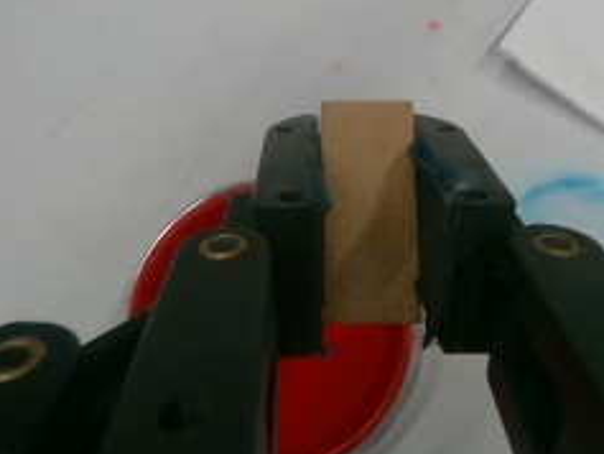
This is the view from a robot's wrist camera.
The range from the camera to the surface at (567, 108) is 16.4 cm.
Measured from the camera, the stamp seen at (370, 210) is 9.8 cm away.
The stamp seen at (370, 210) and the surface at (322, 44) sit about 9.8 cm from each other.
